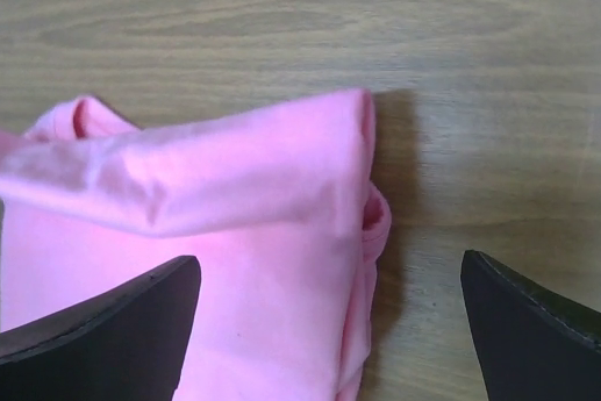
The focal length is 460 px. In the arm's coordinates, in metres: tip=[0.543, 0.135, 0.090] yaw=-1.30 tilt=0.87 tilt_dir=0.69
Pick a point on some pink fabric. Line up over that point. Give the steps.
Pink fabric: pixel (264, 193)
Spot straight below the gripper: (360, 248)
Gap right in the picture ~ -0.038 m
Gap up in the picture ~ 0.020 m
Picture right, in the arm's axes = (cos(yaw), sin(yaw)) = (cos(-1.30), sin(-1.30)) = (0.267, -0.964)
Picture up, in the arm's axes = (-sin(yaw), cos(yaw)) = (0.964, 0.267)
Move = gap right * picture right + gap up * picture up = -0.038 * (0.267, -0.964) + 0.020 * (0.964, 0.267) = (0.009, 0.042) m
Goal = tip + move = (0.543, 0.135) + (0.009, 0.042) = (0.552, 0.177) m
Length of the move = sqrt(0.009**2 + 0.042**2) = 0.043 m
Lined up already (within 0.02 m)? 0.043 >= 0.02, so no
